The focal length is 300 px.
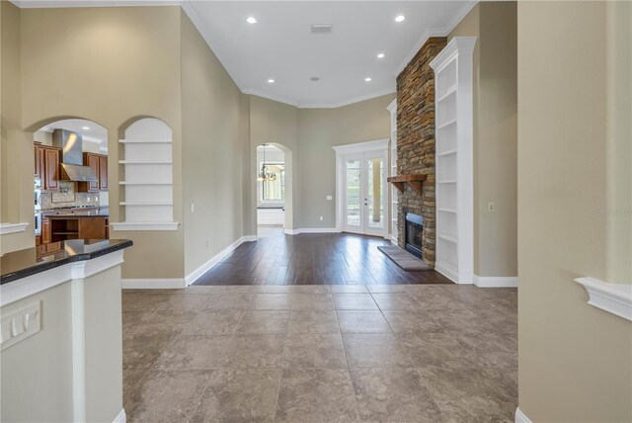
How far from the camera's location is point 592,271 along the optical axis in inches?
45.1

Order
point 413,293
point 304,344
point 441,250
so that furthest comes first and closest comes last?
point 441,250, point 413,293, point 304,344

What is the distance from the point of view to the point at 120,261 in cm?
162

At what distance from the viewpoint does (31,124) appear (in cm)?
382

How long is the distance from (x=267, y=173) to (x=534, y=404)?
11.4 meters

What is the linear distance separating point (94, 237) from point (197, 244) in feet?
6.63

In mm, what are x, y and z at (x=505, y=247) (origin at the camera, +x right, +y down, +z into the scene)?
(2462, 469, 3934)

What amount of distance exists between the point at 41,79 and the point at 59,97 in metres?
0.31

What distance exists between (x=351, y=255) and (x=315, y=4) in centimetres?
418

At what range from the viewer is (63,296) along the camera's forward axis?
4.09ft

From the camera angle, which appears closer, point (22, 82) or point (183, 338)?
point (183, 338)

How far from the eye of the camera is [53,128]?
7531 millimetres

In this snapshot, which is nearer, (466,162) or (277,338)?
(277,338)

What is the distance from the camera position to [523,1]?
1.50 meters

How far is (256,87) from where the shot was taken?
287 inches

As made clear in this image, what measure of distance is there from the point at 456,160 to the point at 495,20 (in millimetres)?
1783

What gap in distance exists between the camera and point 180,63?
3818mm

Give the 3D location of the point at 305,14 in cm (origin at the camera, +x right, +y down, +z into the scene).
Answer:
(-15, -279, 429)

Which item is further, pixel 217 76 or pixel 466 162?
pixel 217 76

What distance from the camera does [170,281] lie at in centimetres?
396

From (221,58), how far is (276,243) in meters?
4.08

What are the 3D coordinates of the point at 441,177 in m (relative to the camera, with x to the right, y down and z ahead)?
(1.91, -0.52, 4.58)

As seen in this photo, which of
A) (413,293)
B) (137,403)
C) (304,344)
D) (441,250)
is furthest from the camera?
(441,250)
